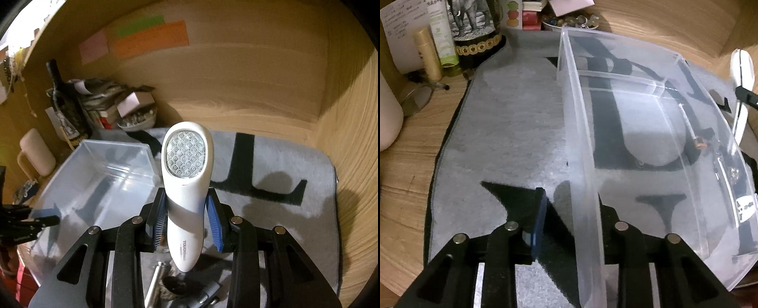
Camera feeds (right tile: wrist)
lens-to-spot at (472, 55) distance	0.175 m.
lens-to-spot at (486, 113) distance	0.178 m.
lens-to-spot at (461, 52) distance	0.167 m.
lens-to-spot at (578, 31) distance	0.152 m.
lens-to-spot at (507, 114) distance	0.180 m.
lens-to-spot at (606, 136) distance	0.182 m.
